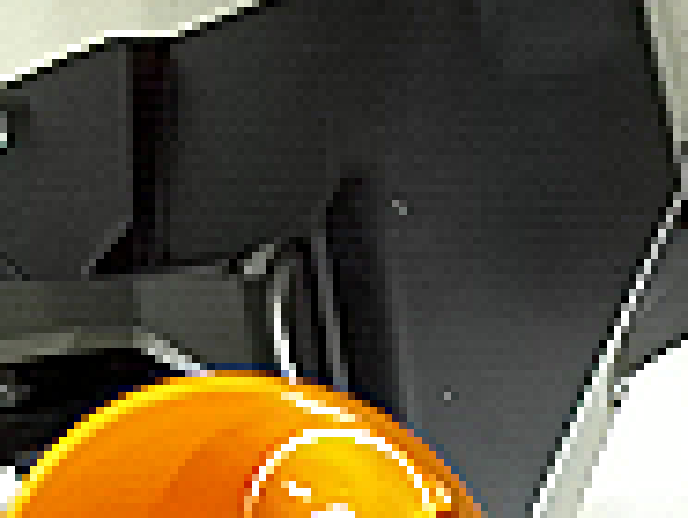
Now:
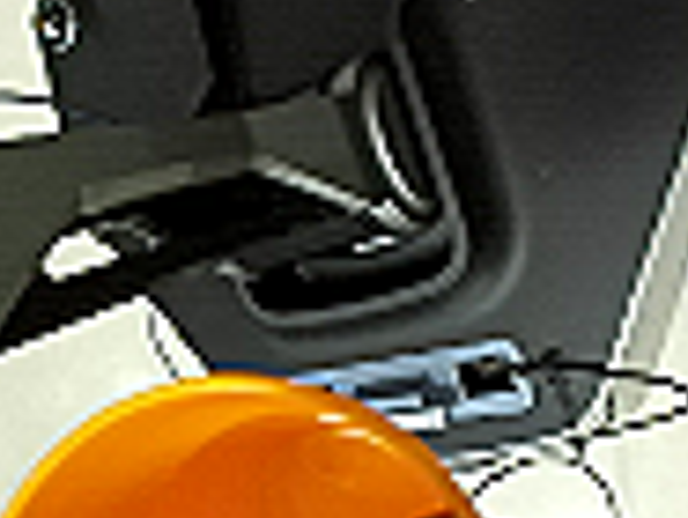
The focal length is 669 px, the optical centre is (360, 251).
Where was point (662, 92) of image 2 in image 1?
[566, 340]
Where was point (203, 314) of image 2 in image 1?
hidden
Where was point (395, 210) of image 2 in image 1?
hidden
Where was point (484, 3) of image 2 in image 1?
[413, 218]
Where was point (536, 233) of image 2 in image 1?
hidden
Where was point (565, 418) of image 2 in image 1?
out of view
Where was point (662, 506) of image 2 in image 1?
out of view
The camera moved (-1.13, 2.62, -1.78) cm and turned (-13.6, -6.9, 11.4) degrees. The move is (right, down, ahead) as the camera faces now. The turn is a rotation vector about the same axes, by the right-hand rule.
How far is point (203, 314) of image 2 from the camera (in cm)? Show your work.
Same point in image 1: hidden, so can't triangulate
Depth ≈ 63.0 cm
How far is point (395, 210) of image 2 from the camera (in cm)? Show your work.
Same point in image 1: hidden, so can't triangulate
Depth ≈ 42.3 cm
